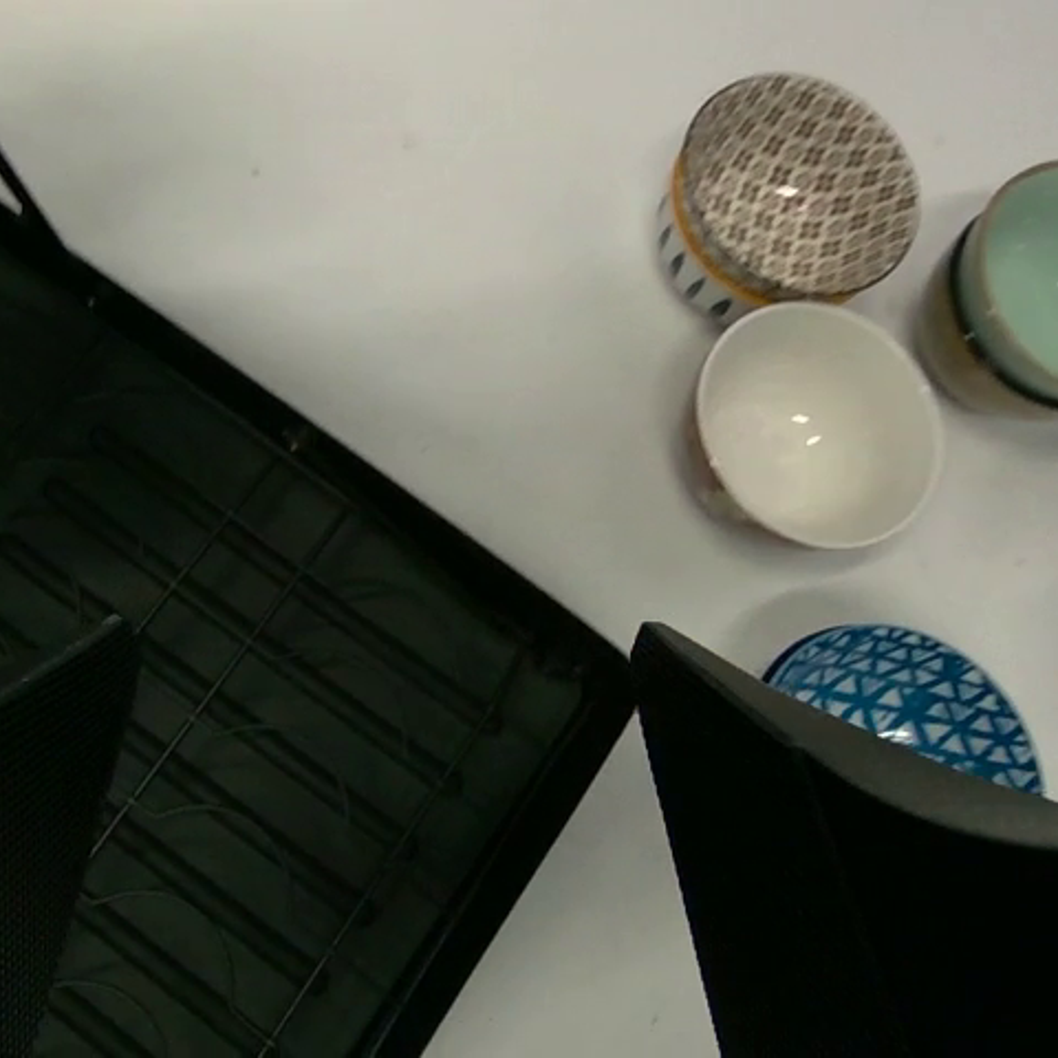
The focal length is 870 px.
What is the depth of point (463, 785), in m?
0.35
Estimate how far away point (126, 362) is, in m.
0.38
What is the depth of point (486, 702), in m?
0.36
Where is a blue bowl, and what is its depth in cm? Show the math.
Location: (904, 695)
Endpoints: (800, 640), (1032, 743)
Size in pixels = √((1032 − 800)² + (743 − 640)²) = 254 px
Real size ≈ 10.1 cm
Depth = focal length × real size / size in pixels = 870 × 10.1 / 254 = 34.6 cm
